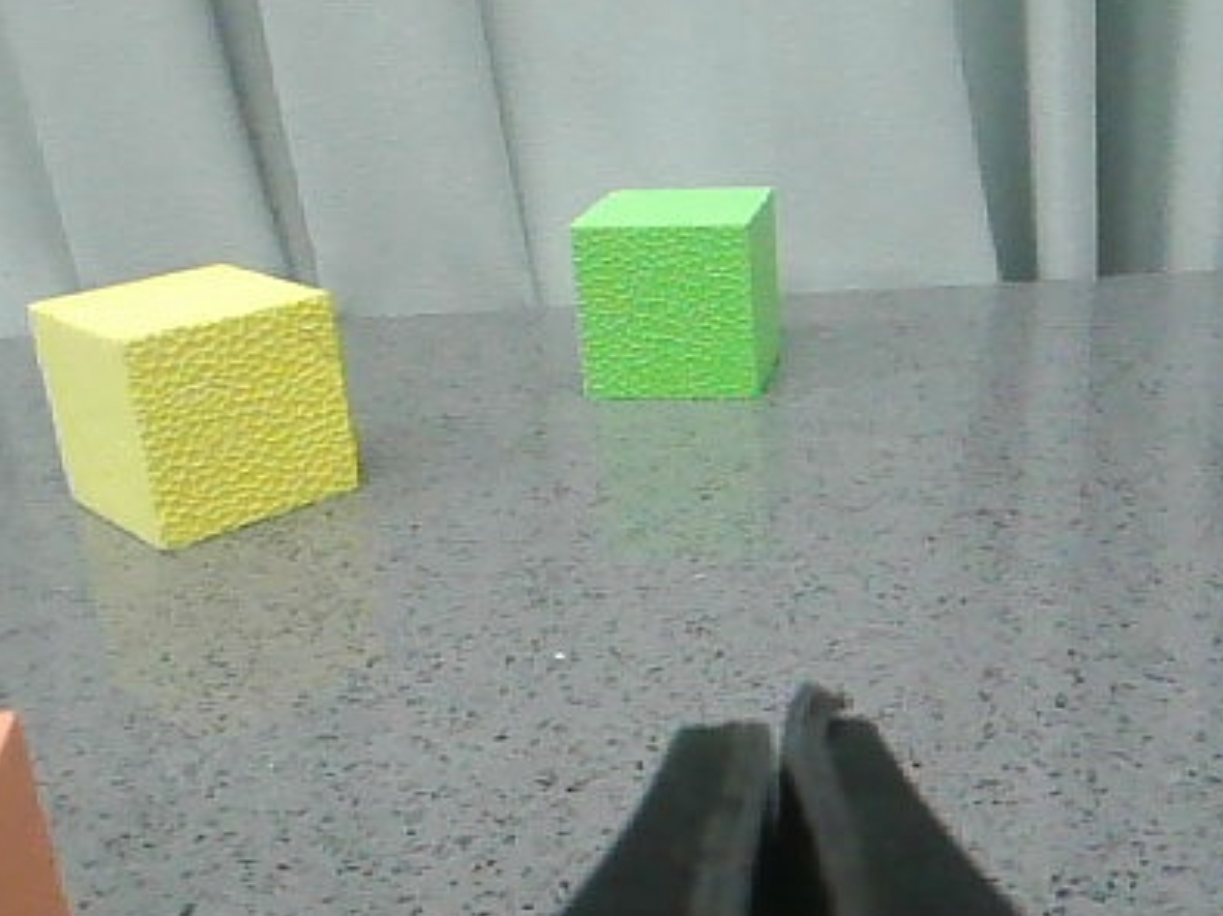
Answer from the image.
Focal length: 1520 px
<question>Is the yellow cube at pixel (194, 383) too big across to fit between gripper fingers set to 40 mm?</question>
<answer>yep</answer>
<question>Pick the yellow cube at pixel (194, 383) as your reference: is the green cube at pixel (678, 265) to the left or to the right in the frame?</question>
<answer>right</answer>
